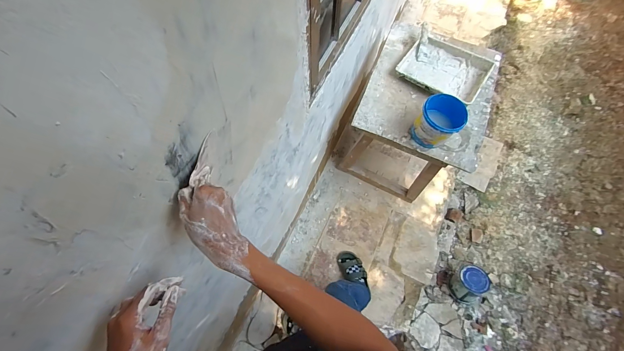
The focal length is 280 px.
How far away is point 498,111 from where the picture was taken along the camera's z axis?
6.805 feet

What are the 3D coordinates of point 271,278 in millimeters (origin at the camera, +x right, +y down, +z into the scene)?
(-56, 140, 381)

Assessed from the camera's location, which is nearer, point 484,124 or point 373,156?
point 484,124

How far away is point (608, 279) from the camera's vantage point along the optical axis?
169.3 centimetres

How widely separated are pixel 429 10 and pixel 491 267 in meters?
1.962

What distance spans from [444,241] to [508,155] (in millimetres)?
806

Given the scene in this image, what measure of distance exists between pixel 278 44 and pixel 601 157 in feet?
8.359

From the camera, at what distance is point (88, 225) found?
30.7cm

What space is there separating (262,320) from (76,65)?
4.583 ft

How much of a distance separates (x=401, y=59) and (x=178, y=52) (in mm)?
1209

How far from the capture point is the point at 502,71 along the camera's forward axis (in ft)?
7.352

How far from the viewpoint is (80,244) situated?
12.08 inches

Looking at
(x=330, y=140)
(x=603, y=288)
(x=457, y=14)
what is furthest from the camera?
(x=457, y=14)

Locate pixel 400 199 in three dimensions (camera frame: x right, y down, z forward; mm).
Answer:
(504, 137, 1601)

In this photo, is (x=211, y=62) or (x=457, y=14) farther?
(x=457, y=14)

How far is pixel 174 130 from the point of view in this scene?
14.64 inches

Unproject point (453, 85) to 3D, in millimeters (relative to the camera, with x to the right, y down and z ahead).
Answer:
(644, -410, 1277)

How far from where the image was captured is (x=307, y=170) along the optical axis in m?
1.291

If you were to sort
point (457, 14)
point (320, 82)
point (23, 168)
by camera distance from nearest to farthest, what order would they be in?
point (23, 168) < point (320, 82) < point (457, 14)

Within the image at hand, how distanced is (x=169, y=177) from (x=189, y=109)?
10.1cm

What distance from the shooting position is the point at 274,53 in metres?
0.545

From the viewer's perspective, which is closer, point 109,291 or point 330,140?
point 109,291

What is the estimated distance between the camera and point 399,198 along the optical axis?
1.603 metres
